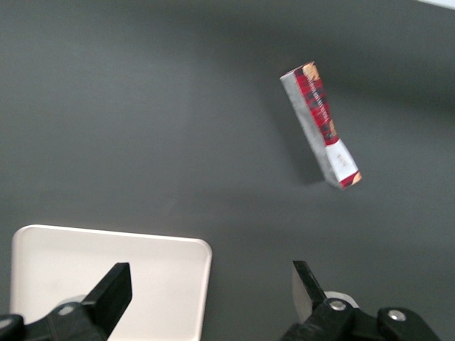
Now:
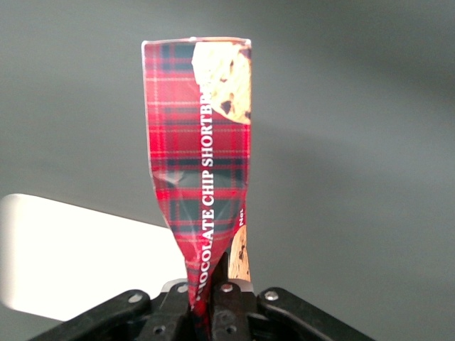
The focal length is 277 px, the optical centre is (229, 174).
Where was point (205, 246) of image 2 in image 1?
moved
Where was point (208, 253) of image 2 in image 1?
moved
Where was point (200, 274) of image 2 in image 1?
moved
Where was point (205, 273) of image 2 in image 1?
moved
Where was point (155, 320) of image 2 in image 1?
on the gripper
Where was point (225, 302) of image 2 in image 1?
on the gripper
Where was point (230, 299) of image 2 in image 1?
on the gripper
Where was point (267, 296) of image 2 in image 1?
on the gripper
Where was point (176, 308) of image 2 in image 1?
on the gripper
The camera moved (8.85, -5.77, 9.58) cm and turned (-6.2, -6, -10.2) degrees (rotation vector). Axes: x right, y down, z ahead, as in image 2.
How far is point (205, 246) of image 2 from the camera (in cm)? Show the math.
Same point in image 1: it moved, so can't triangulate
Depth: about 10.5 cm
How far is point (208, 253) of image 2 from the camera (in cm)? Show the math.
Same point in image 1: it moved, so can't triangulate
Depth: about 10.6 cm
